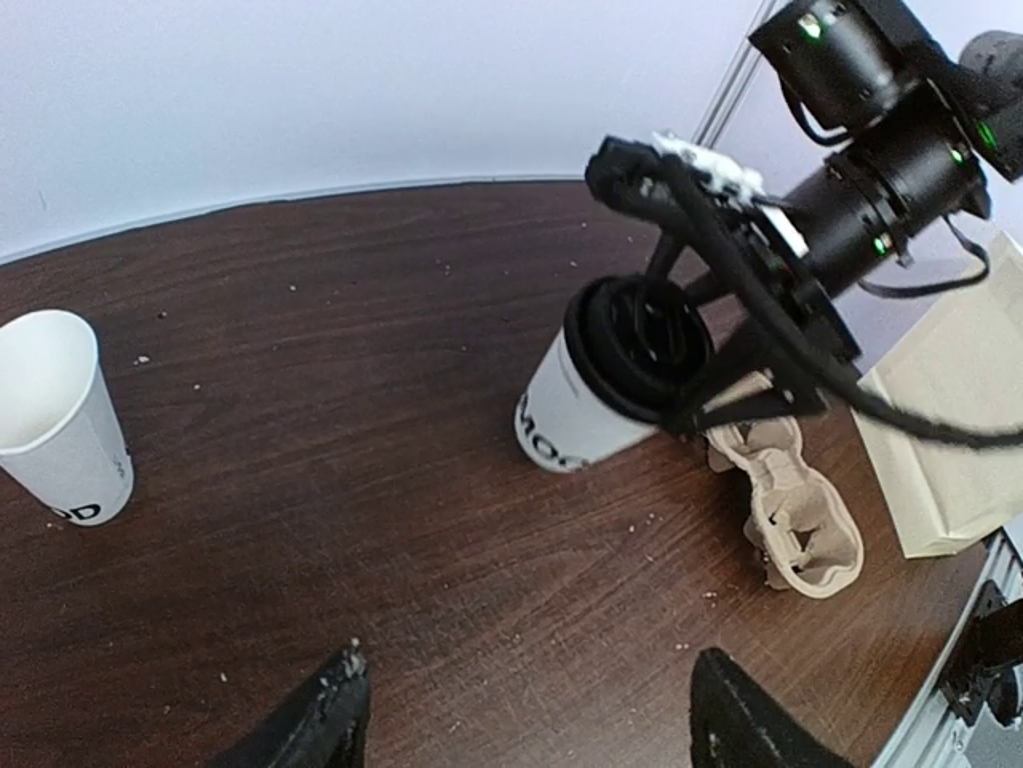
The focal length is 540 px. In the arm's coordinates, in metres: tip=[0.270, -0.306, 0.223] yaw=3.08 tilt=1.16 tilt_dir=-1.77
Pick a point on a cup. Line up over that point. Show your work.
Cup: pixel (61, 440)
Spot straight below the gripper: (415, 742)
Offset right in the image ≈ -0.197 m
Offset up in the image ≈ 0.085 m
Image right, in the arm's axes = (cos(yaw), sin(yaw)) = (cos(3.08), sin(3.08)) = (-0.998, 0.062)
Image up, in the arm's axes = (-sin(yaw), cos(yaw)) = (-0.062, -0.998)
Move = offset right × image right + offset up × image up = -0.197 × (-0.998, 0.062) + 0.085 × (-0.062, -0.998) = (0.191, -0.097) m
New position = tip + move = (0.270, -0.306) + (0.191, -0.097) = (0.461, -0.403) m
Distance to move = √(0.191² + (-0.097)²) = 0.214 m
Lined up before moving (within 0.02 m)? 0.214 ≥ 0.02, so no
